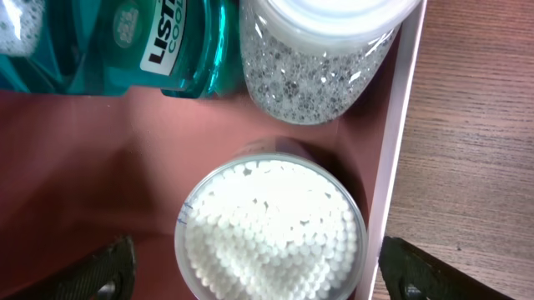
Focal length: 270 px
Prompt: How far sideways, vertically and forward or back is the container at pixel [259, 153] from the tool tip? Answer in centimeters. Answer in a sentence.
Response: The three-part move needed to put the fingertips on the container at pixel [259, 153] is 0.2 centimetres to the left, 2.5 centimetres up and 2.5 centimetres forward.

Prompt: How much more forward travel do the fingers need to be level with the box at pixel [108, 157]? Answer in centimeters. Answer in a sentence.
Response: The gripper's remaining advance to be level with the box at pixel [108, 157] is 10.4 centimetres.

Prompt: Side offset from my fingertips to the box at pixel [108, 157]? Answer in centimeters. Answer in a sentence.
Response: The arm's lateral step to align the jaws with the box at pixel [108, 157] is 11.4 centimetres to the left.

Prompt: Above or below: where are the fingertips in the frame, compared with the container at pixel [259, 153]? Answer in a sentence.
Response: The fingertips appear below the container at pixel [259, 153] in the frame.

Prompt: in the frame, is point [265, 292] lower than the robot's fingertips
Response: Yes.

